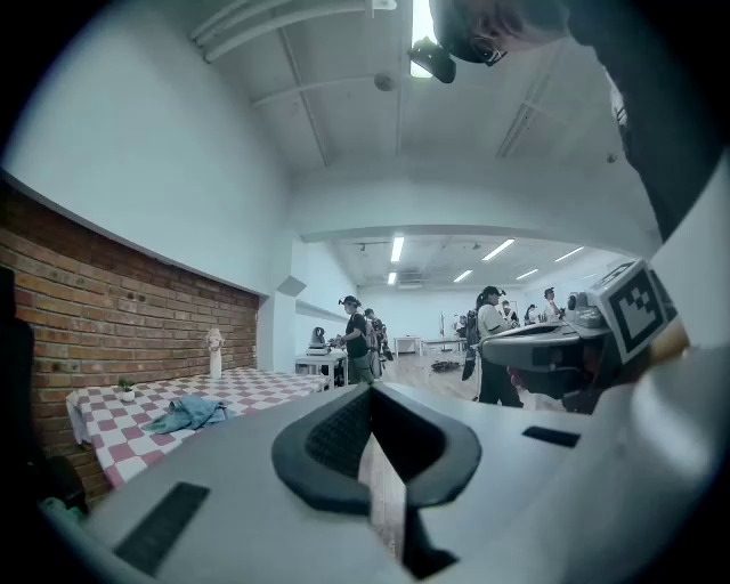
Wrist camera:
- what is the distance from camera to pixel (298, 315) minus the distance to pixel (274, 366)
In cm, please. Roughly is fine.
= 102
- How far into the scene is pixel (372, 226), counting from the camera? In cm, please. Roughly is fine.
= 173
- Depth estimate for pixel (219, 372), please. In cm, please. Roughly is fine.
= 86
- Estimate depth: pixel (392, 178). In cm, please. Roughly is fine.
= 181
- Estimate how far from the lens pixel (396, 317) is. In cm, please. Roughly is fine.
= 492
- what's the real distance pixel (372, 226) to pixel (219, 372)
In cm, please. Roughly is fine.
= 182
- what depth is pixel (491, 273) at
In cm, please. Roughly is fine.
= 472
